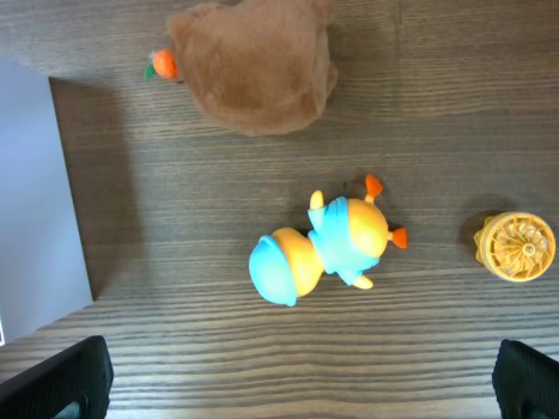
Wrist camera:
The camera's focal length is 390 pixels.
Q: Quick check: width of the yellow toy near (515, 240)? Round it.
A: 5 centimetres.
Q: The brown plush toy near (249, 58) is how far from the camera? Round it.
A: 22 centimetres.
